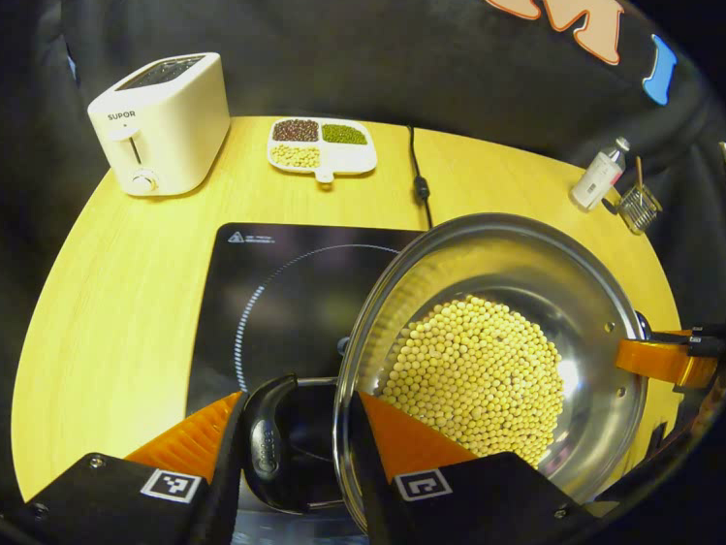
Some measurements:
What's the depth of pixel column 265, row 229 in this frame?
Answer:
Approximately 266 mm.
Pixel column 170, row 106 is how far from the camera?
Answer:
Depth: 220 mm.
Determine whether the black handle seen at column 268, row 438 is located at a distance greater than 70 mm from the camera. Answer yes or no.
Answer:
Yes
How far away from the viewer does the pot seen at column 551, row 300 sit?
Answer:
It's 232 mm away.
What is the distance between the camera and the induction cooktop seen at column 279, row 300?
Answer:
Estimated at 232 mm.
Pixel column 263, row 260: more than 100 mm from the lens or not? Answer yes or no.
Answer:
Yes
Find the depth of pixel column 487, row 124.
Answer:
That's 494 mm.
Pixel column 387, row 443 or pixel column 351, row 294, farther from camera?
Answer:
Pixel column 351, row 294 is further away.
